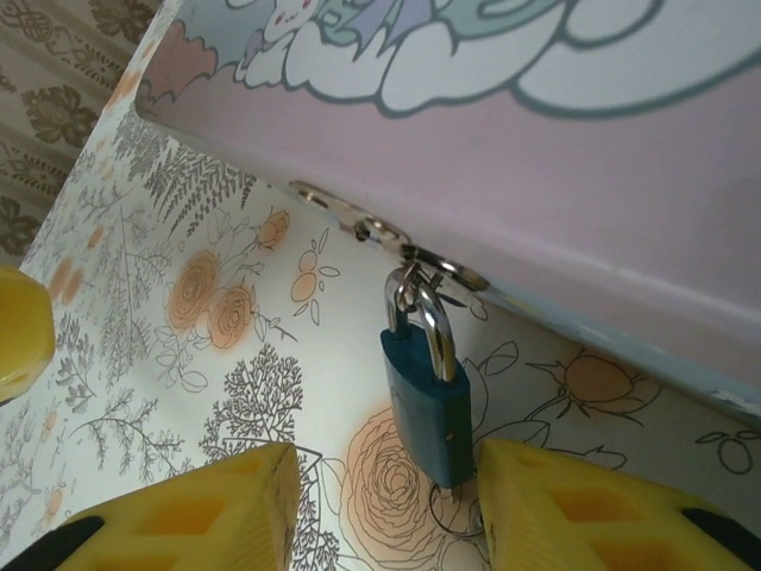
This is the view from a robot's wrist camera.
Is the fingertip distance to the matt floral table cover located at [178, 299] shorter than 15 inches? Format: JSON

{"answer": true}

